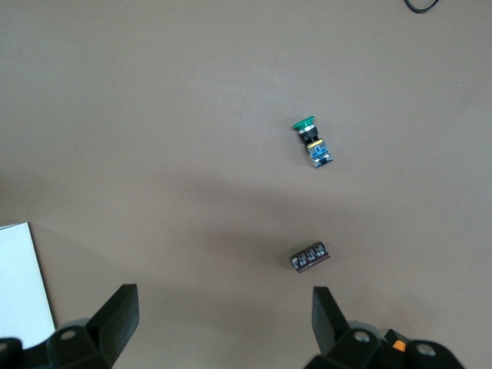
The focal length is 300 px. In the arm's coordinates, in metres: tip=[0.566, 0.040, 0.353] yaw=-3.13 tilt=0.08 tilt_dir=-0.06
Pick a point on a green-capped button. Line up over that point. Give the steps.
Green-capped button: pixel (314, 142)
Where the gripper would land: (255, 197)
Gap right in the image ≈ 0.094 m
Gap up in the image ≈ 0.092 m
Image right, in the arm's axes = (cos(yaw), sin(yaw)) = (cos(-3.13), sin(-3.13)) = (-1.000, -0.012)
Image up, in the arm's axes = (-sin(yaw), cos(yaw)) = (0.012, -1.000)
Move = gap right × image right + gap up × image up = 0.094 × (-1.000, -0.012) + 0.092 × (0.012, -1.000) = (-0.093, -0.093) m
Target = tip + move = (0.566, 0.040) + (-0.093, -0.093) = (0.473, -0.053) m
Length of the move = √((-0.093)² + (-0.093)²) = 0.132 m
Lined up already (within 0.02 m)? 0.132 ≥ 0.02, so no
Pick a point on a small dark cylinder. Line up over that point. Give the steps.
Small dark cylinder: pixel (311, 257)
Where the gripper would land: (255, 197)
Gap right in the image ≈ 0.095 m
Gap up in the image ≈ -0.099 m
Image right, in the arm's axes = (cos(yaw), sin(yaw)) = (cos(-3.13), sin(-3.13)) = (-1.000, -0.012)
Image up, in the arm's axes = (-sin(yaw), cos(yaw)) = (0.012, -1.000)
Move = gap right × image right + gap up × image up = 0.095 × (-1.000, -0.012) + (-0.099) × (0.012, -1.000) = (-0.096, 0.098) m
Target = tip + move = (0.566, 0.040) + (-0.096, 0.098) = (0.470, 0.138) m
Length of the move = √((-0.096)² + 0.098²) = 0.137 m
Lined up already (within 0.02 m)? 0.137 ≥ 0.02, so no
